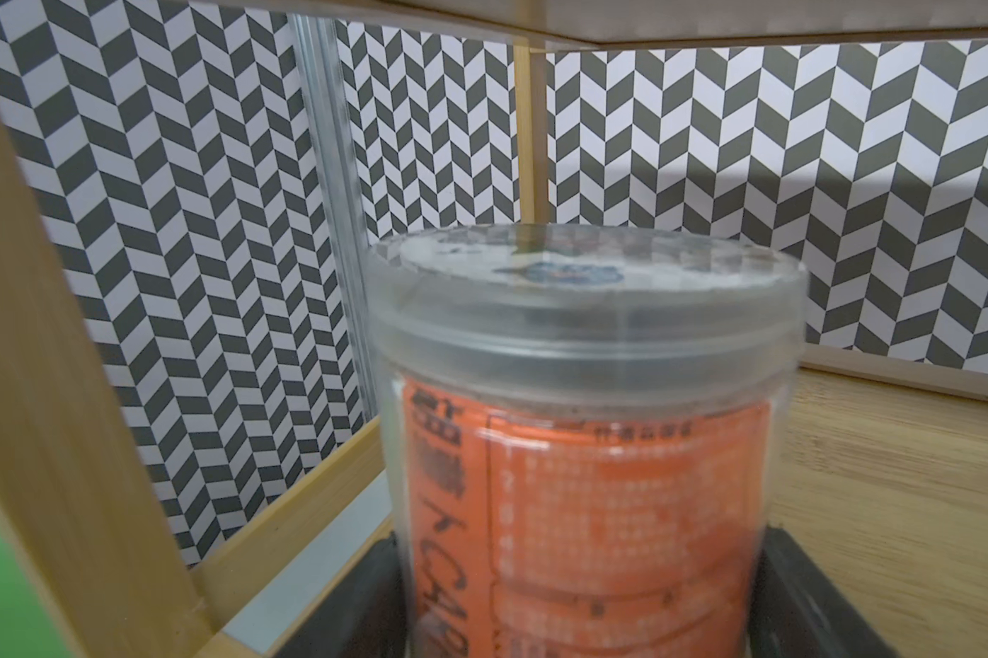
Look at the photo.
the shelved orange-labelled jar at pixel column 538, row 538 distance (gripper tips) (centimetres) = 4
